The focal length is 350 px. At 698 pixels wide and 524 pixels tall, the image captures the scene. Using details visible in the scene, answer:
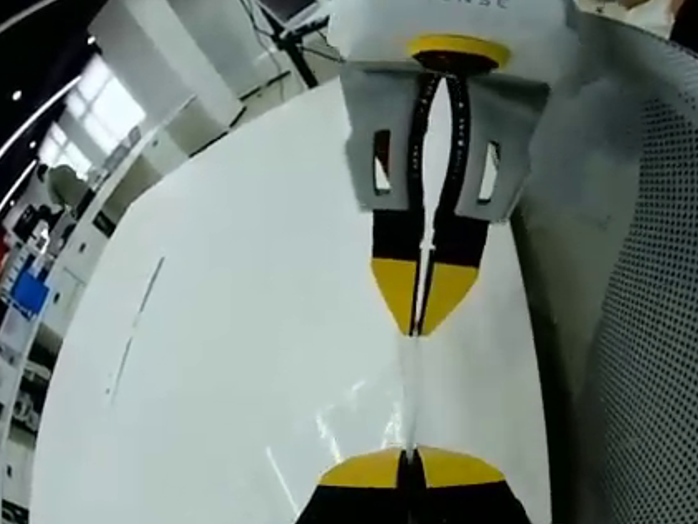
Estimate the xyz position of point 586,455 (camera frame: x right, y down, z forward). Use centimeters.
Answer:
(13.5, 11.3, 14.7)

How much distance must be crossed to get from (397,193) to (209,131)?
4.88 meters

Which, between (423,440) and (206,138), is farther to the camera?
(206,138)

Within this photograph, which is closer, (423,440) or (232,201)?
(423,440)

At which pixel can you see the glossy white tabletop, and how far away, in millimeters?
(211, 385), 335 millimeters

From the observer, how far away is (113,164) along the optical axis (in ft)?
13.18

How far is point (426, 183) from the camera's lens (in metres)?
0.35

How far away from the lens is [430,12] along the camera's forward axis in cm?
6.3

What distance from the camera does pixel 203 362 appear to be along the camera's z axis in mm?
364

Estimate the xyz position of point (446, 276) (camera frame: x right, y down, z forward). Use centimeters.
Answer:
(4.6, 0.6, 16.0)

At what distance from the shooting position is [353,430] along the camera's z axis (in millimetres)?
230

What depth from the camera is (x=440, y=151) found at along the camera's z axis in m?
0.37

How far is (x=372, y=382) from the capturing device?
0.25 meters

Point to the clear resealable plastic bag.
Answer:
[410,395]

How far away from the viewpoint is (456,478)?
0.255 ft

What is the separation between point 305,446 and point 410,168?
0.698 feet

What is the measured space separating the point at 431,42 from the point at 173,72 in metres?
4.98

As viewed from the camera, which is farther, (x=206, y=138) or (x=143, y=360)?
(x=206, y=138)

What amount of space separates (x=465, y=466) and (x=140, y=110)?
5.58 metres
